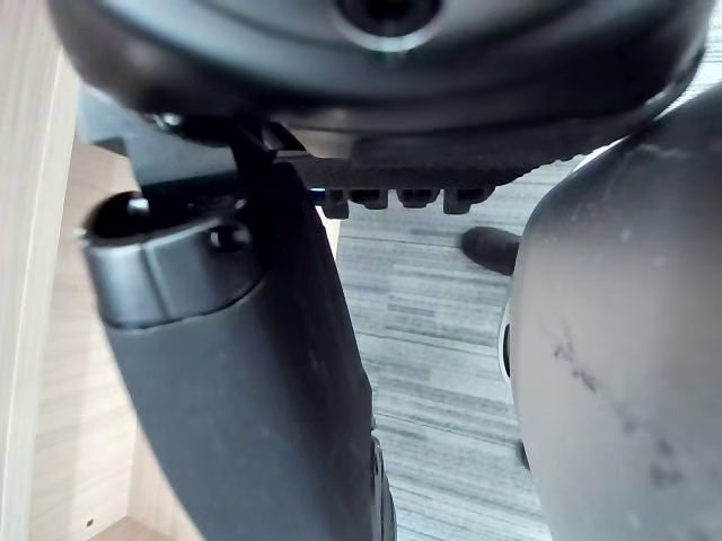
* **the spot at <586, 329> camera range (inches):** 3
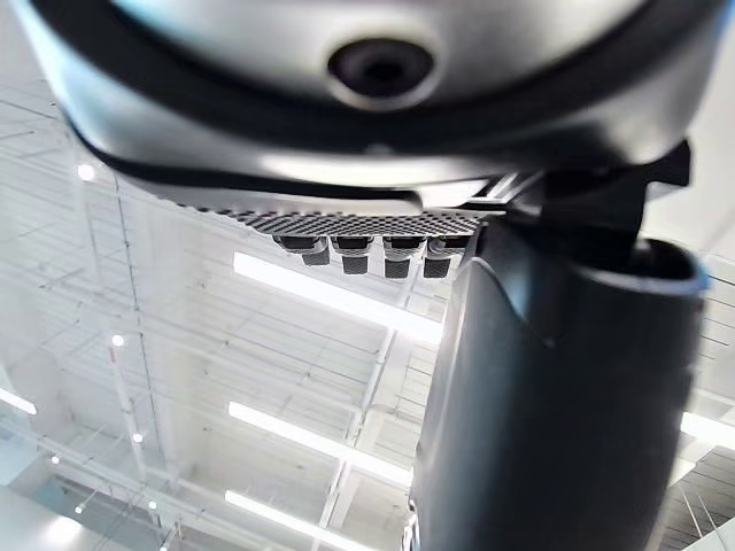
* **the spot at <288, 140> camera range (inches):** 2
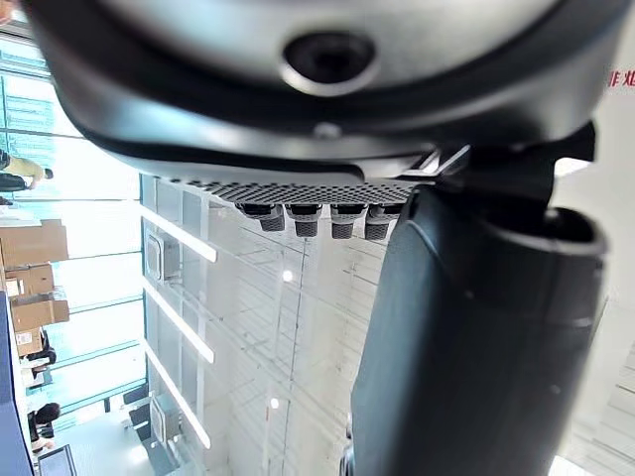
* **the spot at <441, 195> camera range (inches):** 2
